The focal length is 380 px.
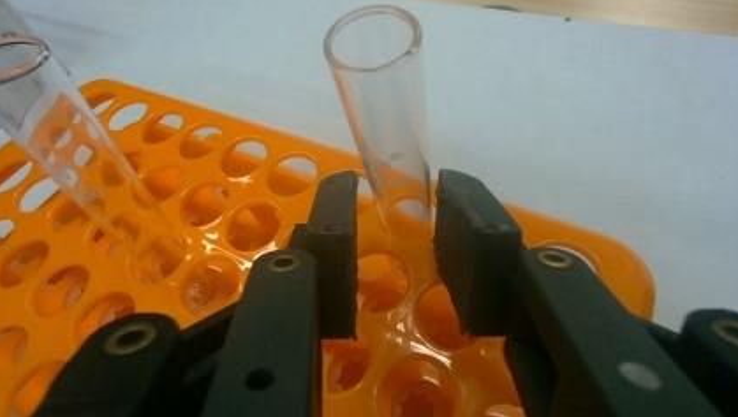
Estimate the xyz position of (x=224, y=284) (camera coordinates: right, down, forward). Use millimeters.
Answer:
(-43, 23, 115)

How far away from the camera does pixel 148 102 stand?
0.554 feet

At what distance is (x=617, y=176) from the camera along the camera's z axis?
17.1 centimetres

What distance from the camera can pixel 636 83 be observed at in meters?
0.202

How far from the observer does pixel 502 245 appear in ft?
0.239

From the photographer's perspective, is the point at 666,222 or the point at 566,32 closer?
the point at 666,222

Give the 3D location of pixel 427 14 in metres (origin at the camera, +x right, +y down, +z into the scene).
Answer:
(0.041, -0.135, 0.265)

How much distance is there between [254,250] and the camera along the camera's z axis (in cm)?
12.1

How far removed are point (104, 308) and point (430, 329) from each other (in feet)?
0.321

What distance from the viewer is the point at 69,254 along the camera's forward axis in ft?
0.417

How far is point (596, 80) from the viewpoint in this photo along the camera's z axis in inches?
8.16

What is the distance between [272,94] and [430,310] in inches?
7.40

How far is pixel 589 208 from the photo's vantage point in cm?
16.4

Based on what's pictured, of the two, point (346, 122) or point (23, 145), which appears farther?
point (346, 122)

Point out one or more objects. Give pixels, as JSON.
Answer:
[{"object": "glass tube", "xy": [383, 111]}]

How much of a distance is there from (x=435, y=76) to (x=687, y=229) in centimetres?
14.5

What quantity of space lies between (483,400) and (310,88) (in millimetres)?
200

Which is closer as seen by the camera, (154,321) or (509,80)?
(154,321)
